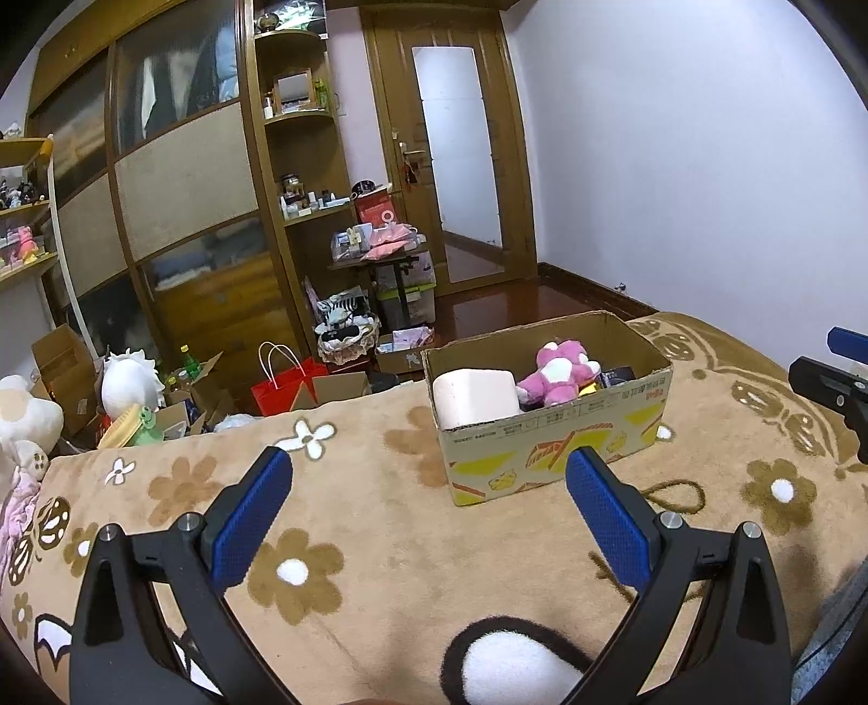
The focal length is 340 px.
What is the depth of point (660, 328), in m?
0.52
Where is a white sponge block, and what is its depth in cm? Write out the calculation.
Pixel: (468, 397)
Edges: (470, 369), (480, 422)
Span in pixels = √((480 − 470)² + (422 − 369)²) = 54 px
Actual span ≈ 4.4 cm
Depth = focal length × actual span / span in pixels = 340 × 4.4 / 54 = 27.7 cm
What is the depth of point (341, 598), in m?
0.23
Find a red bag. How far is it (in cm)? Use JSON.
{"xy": [275, 395], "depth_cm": 87.5}
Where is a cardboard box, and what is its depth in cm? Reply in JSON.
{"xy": [498, 459], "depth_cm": 28.1}
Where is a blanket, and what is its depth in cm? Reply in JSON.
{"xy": [375, 588], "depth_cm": 24.1}
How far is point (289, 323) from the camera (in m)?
1.34
